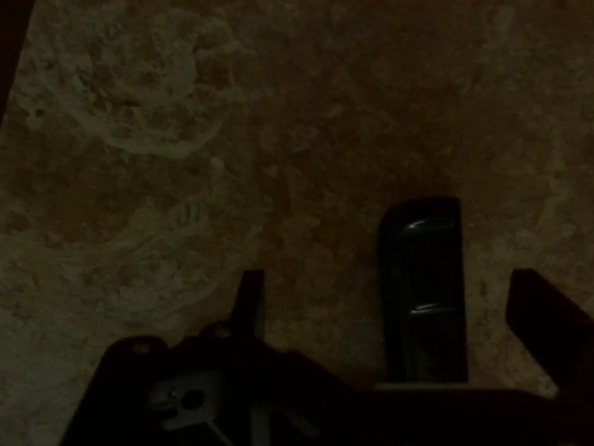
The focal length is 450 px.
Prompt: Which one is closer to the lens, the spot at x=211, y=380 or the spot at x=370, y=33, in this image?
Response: the spot at x=211, y=380

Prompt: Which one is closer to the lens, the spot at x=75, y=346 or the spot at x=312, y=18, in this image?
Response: the spot at x=312, y=18

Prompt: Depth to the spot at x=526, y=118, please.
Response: 24.7 centimeters

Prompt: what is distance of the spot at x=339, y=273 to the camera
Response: 27.7 centimeters

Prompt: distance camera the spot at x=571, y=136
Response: 24.7 centimeters

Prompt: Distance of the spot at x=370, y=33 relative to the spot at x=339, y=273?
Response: 13.8 centimeters

